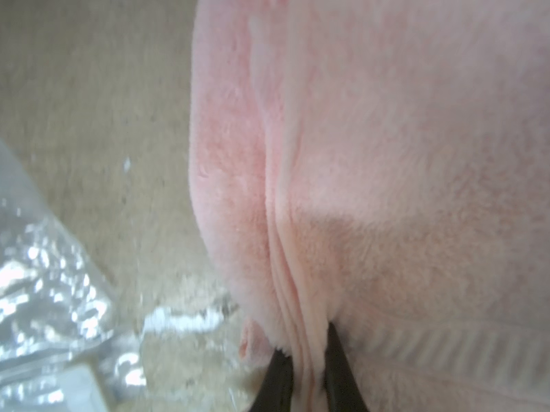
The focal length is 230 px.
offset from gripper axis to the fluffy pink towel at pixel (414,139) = 4.0 cm to the right, 7.0 cm up
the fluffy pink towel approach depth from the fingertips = 2.5 cm
